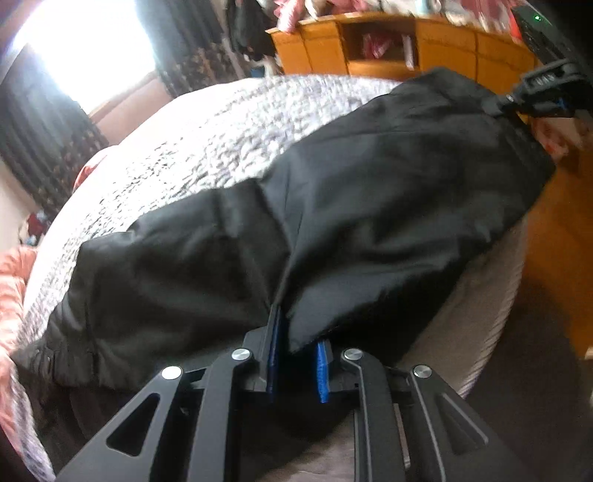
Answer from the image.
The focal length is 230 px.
| true distance the surface at (335, 92) to the surface at (244, 231) | 0.405 m |
| true distance the surface at (391, 359) to the surface at (199, 71) | 3.430 m |
| true distance the surface at (124, 214) to the surface at (395, 167) | 0.444 m |
| far object the surface at (395, 167) vs the surface at (124, 214) | the surface at (124, 214) |
| far object the surface at (335, 92) vs the surface at (391, 359) | the surface at (335, 92) |
| the surface at (205, 319) distance from viewpoint | 0.110 m |
| the surface at (244, 231) range from camera | 0.133 m |
| the surface at (199, 71) distance from viewpoint | 2.123 m |
